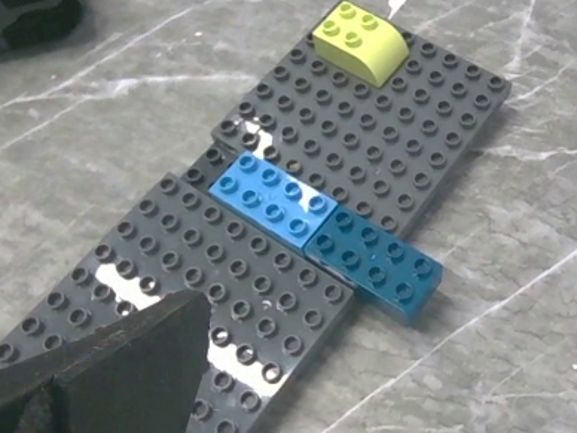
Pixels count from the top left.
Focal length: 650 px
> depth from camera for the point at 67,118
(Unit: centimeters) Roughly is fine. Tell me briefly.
The camera is separated from the point at 67,118 by 43 centimeters.
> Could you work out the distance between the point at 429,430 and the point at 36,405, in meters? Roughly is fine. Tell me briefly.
The point at 429,430 and the point at 36,405 are 0.25 meters apart.
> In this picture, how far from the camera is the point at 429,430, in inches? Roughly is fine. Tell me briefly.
The depth of the point at 429,430 is 12 inches.
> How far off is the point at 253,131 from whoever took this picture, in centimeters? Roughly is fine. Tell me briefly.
The distance from the camera to the point at 253,131 is 38 centimeters.
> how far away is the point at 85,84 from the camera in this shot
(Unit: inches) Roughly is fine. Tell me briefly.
From the viewpoint of this photo, the point at 85,84 is 18 inches away.
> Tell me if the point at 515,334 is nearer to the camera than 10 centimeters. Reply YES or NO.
NO
